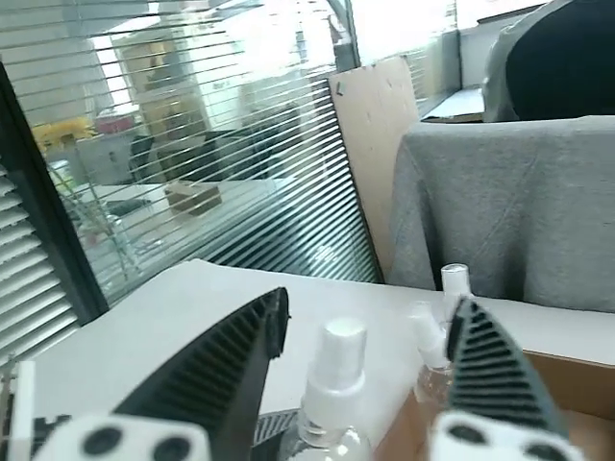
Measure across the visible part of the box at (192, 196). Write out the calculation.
True size ~ 6.9 cm
Edges: (190, 213), (194, 182)
Size in the image = sqrt((194 - 190)**2 + (213 - 182)**2) = 31 px
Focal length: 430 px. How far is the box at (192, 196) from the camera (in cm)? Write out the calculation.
Depth = focal length * true size / size in the image = 430 * 6.9 / 31 = 95.7 cm
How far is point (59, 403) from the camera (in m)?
0.54
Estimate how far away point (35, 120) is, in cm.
70.1
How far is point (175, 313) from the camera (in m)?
0.68
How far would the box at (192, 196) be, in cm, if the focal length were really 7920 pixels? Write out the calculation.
Depth = focal length * true size / size in the image = 7920 * 6.9 / 31 = 1762.8 cm
